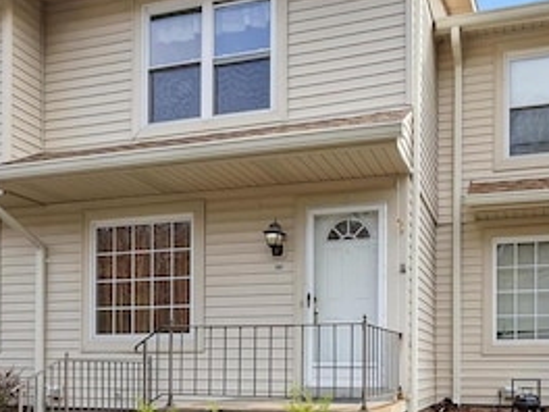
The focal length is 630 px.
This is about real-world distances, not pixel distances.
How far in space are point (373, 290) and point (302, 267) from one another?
0.91m

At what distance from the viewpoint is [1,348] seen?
362 inches

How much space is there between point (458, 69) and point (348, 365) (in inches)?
185

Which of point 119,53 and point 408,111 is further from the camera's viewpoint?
point 119,53

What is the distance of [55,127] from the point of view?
9283 millimetres

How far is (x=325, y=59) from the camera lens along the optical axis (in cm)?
783

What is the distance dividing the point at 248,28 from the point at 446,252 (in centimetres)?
406

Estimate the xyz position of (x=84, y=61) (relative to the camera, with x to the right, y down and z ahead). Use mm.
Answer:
(-2512, -1889, 9239)

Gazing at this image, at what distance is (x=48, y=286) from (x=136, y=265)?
1362mm

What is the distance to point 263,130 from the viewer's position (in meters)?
7.50

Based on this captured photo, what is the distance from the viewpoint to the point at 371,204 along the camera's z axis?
7.46 metres

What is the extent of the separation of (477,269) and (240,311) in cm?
352

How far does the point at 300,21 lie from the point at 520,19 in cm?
322

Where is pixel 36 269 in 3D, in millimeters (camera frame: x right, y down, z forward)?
(-3239, 919, 9103)

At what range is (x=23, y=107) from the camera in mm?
9088

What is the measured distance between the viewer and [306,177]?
7639mm

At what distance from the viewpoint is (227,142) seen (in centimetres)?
701

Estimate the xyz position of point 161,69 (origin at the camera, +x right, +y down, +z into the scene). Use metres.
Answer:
(-1.42, -1.72, 8.77)

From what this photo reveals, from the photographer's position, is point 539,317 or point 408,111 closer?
point 408,111

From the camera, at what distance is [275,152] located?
6.88 metres

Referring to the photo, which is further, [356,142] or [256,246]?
[256,246]
